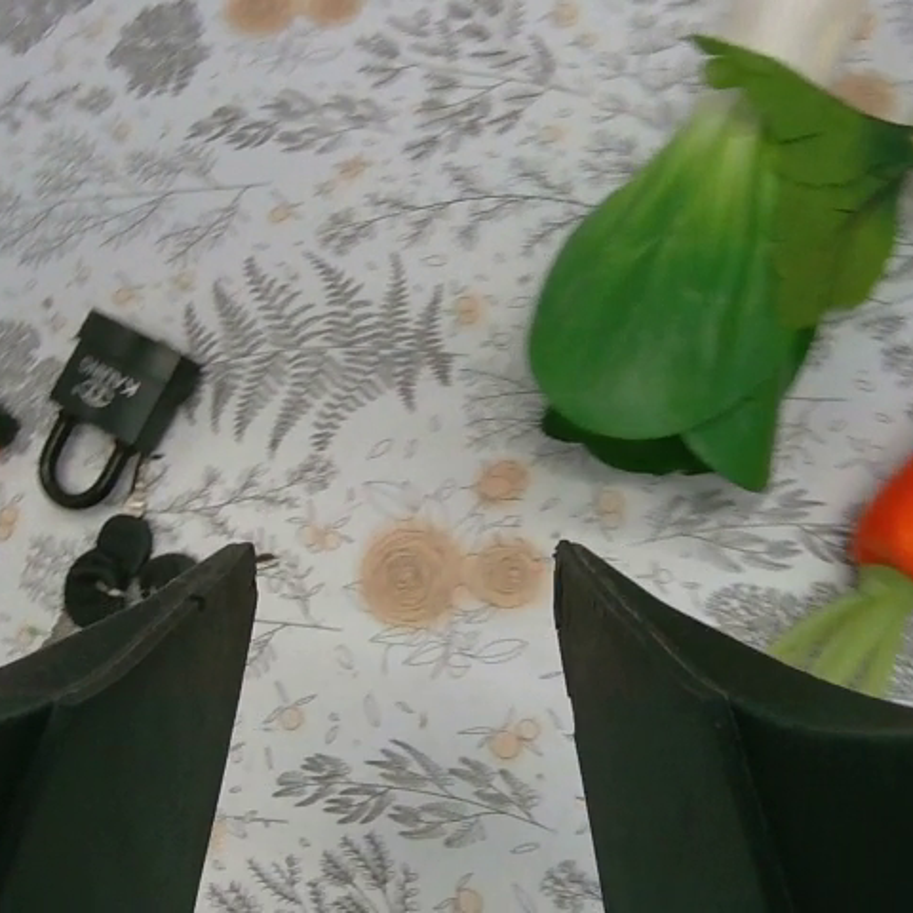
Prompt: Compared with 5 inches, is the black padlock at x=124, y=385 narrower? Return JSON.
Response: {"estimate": true}

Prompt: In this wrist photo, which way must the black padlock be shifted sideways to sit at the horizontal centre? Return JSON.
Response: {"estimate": "right"}

